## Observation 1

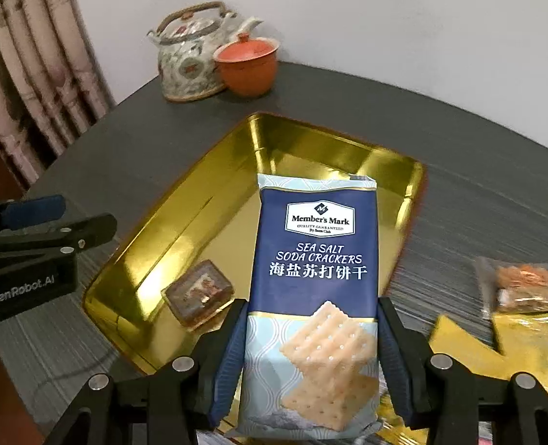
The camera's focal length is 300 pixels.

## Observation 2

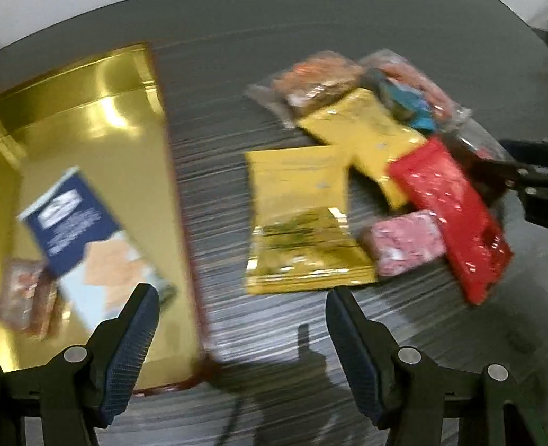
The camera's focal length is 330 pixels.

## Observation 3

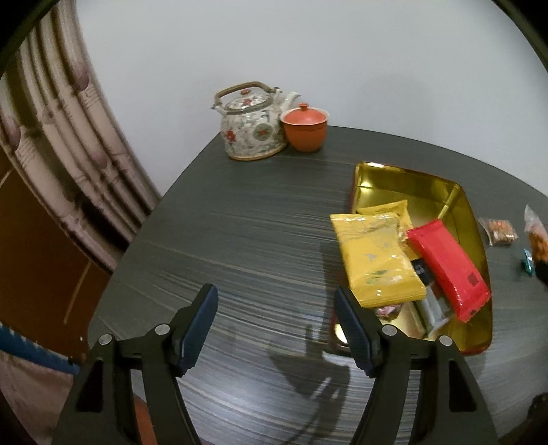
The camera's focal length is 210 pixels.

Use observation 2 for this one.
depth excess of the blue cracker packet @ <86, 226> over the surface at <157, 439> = 0.031 m
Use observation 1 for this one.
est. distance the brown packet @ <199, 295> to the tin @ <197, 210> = 0.093 m
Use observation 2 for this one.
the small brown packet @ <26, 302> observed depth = 0.146 m
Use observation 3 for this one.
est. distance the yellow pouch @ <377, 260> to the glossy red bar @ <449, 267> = 0.081 m
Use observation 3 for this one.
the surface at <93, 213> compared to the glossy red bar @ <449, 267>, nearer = the glossy red bar @ <449, 267>
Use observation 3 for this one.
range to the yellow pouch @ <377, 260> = 0.157 m
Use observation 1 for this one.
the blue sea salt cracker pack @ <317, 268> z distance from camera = 0.115 m
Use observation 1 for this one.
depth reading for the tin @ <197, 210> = 0.269 m
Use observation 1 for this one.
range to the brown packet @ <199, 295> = 0.202 m
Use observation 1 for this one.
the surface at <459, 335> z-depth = 0.168 m
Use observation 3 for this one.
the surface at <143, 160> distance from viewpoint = 0.733 m
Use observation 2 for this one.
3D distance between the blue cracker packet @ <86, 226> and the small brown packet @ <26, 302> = 0.061 m
